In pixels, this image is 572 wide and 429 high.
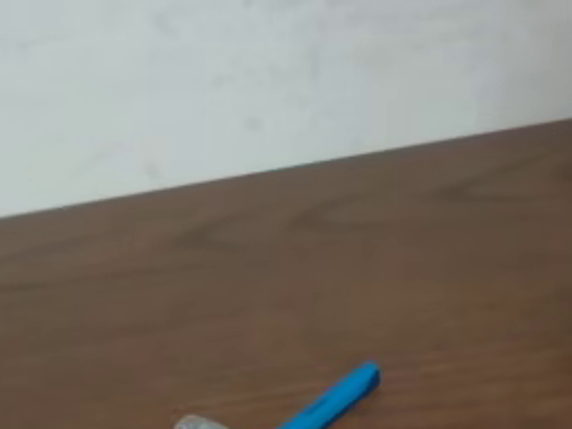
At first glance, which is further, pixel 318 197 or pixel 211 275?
pixel 318 197

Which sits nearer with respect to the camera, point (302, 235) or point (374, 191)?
point (302, 235)

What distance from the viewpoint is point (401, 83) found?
23.69 inches

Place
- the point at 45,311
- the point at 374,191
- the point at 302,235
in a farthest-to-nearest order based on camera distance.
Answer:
the point at 374,191, the point at 302,235, the point at 45,311

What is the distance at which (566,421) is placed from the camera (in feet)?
1.061

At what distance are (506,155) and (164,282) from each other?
0.962ft

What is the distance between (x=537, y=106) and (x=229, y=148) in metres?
0.269

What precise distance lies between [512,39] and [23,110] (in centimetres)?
39.4

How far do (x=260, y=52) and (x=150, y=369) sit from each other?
0.912 feet

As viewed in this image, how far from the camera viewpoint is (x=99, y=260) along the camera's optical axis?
53.3 cm

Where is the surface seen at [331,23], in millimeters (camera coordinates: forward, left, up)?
(574, -37, 148)

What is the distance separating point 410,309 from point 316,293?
6.2 cm

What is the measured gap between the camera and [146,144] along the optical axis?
0.605m

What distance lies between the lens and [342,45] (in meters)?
0.583

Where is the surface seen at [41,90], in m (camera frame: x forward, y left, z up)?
(0.579, 0.185, 0.094)

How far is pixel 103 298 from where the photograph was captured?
48.5 centimetres

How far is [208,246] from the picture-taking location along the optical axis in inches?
20.65

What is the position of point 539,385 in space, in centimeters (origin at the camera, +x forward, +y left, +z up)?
(34.7, -12.6, -8.5)

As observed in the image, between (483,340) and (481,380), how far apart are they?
1.26 inches

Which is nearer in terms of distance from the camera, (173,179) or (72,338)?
(72,338)

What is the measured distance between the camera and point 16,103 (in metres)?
0.581

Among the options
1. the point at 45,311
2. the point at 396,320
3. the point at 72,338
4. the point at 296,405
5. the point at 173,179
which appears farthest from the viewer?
the point at 173,179

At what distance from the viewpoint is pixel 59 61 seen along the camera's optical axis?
570 millimetres
